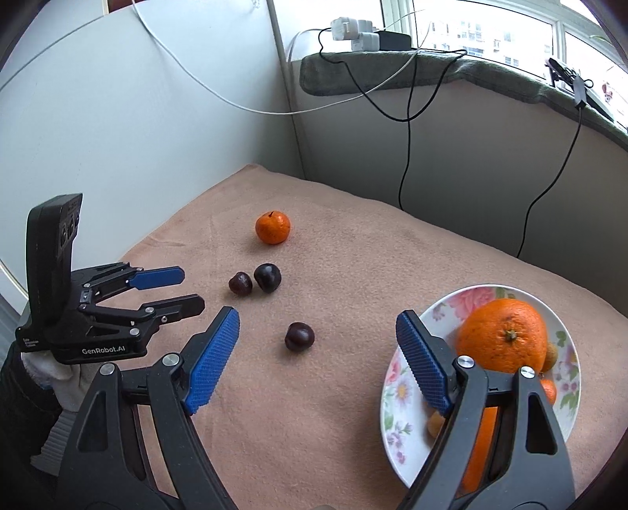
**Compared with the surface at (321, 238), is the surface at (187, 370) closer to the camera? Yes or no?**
Yes

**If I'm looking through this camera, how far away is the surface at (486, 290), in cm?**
~16.2 cm

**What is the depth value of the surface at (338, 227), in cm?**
~28.1 cm

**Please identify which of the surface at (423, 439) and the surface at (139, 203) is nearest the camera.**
The surface at (423, 439)

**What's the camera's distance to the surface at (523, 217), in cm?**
~27.8 cm

